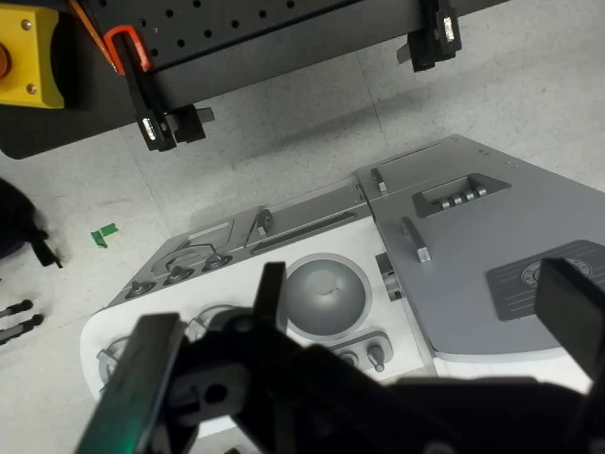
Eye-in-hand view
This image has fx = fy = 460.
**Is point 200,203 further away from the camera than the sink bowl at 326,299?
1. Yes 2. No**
1

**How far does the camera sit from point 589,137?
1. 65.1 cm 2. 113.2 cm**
2

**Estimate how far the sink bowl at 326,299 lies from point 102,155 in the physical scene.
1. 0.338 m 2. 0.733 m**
2

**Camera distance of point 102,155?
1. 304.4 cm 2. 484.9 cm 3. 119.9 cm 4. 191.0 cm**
3

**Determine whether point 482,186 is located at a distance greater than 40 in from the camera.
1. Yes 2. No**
2

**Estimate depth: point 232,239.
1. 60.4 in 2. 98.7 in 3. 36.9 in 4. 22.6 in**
3

